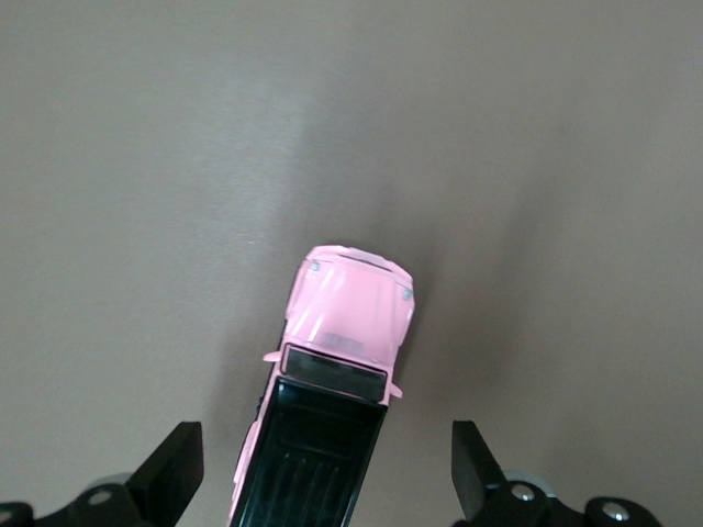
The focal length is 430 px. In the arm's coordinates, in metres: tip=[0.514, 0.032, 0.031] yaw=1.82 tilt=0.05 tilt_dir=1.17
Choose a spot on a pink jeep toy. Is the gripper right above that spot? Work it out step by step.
Pink jeep toy: pixel (328, 384)
Spot straight below the gripper: (328, 429)
Gap right in the picture ~ 0.001 m
Gap up in the picture ~ 0.019 m
Picture right, in the arm's axes = (cos(yaw), sin(yaw)) = (cos(1.82), sin(1.82)) = (-0.247, 0.969)
Picture up, in the arm's axes = (-sin(yaw), cos(yaw)) = (-0.969, -0.247)
Move = gap right * picture right + gap up * picture up = 0.001 * (-0.247, 0.969) + 0.019 * (-0.969, -0.247) = (-0.019, -0.004) m
Target = tip + move = (0.514, 0.032) + (-0.019, -0.004) = (0.495, 0.028) m
Distance to move = sqrt((-0.019)**2 + (-0.004)**2) = 0.019 m
Lined up (within 0.02 m)? 0.019 < 0.02, so yes
